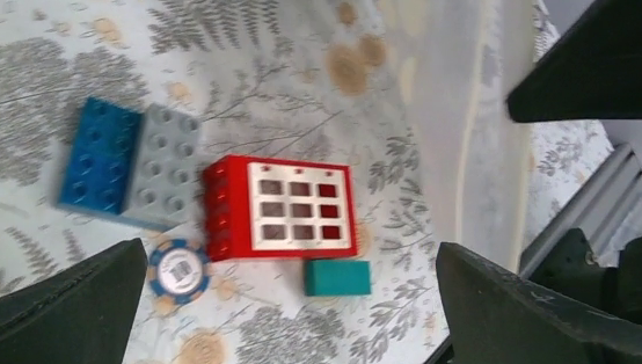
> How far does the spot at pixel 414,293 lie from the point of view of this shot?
40.8 centimetres
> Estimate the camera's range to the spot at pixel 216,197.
30.3 centimetres
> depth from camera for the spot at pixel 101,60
30.3 centimetres
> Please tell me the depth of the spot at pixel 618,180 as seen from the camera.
65.2 centimetres
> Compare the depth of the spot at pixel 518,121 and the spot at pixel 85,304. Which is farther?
the spot at pixel 518,121
